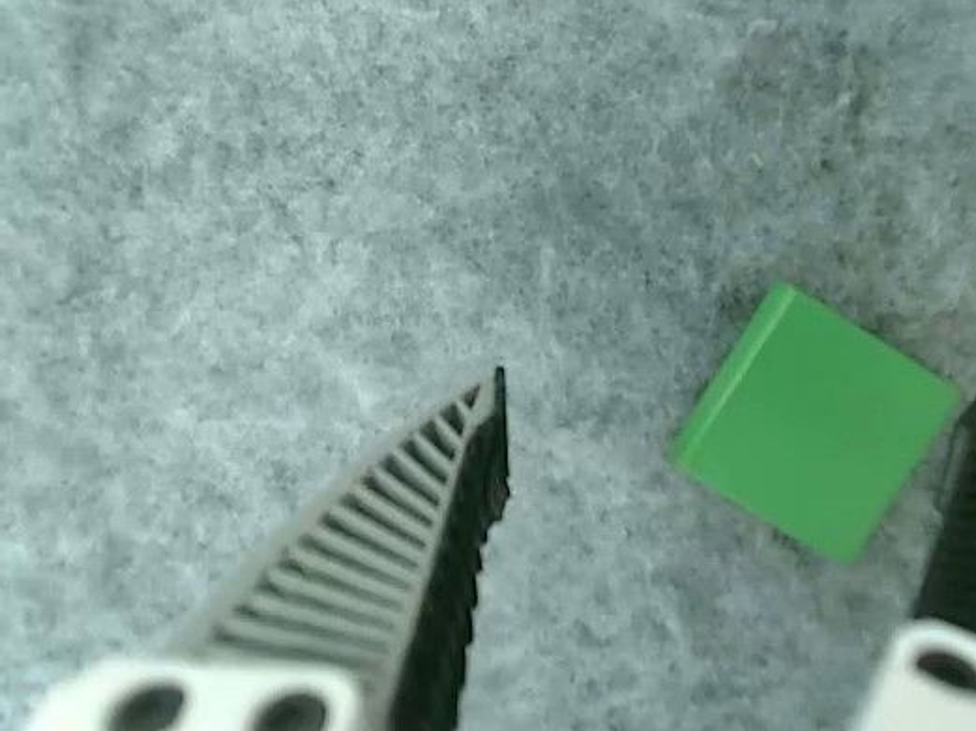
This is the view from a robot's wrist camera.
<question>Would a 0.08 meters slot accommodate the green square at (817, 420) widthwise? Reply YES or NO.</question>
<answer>YES</answer>
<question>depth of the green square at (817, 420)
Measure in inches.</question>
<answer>5.1 inches</answer>
